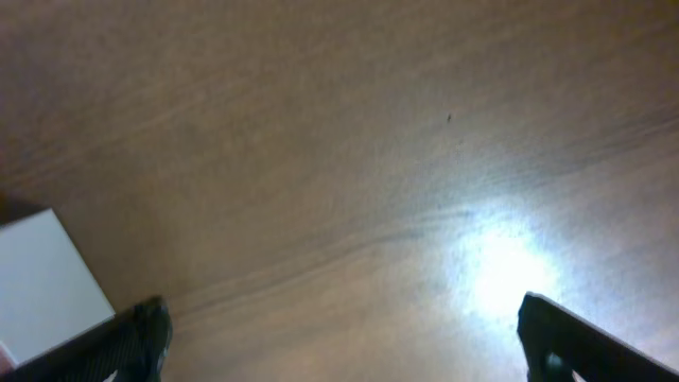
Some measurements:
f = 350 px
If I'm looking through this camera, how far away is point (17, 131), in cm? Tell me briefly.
Looking through the camera, point (17, 131) is about 26.6 cm away.

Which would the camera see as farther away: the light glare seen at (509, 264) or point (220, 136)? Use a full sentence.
Of the light glare seen at (509, 264) and point (220, 136), the more remote from the camera is the light glare seen at (509, 264).

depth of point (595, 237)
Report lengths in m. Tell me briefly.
Point (595, 237) is at a depth of 0.328 m.

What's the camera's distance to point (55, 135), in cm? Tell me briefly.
Along the camera's viewing axis, point (55, 135) is 26.9 cm out.

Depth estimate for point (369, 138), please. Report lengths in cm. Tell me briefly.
The distance from the camera to point (369, 138) is 28.8 cm.

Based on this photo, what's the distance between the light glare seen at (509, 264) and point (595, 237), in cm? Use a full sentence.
A straight line from the light glare seen at (509, 264) to point (595, 237) would be 8.7 cm long.

